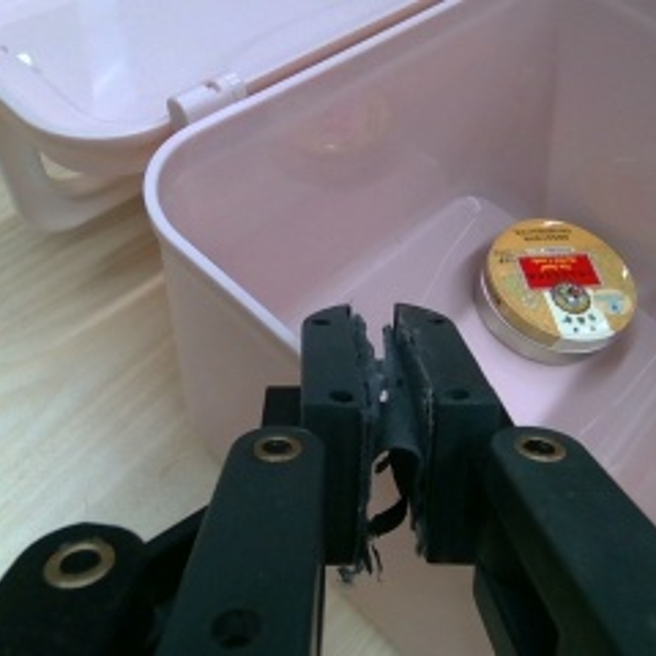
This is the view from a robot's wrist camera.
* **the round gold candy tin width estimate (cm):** 7
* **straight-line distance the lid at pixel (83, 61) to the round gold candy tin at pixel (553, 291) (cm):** 22
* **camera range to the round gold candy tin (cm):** 27
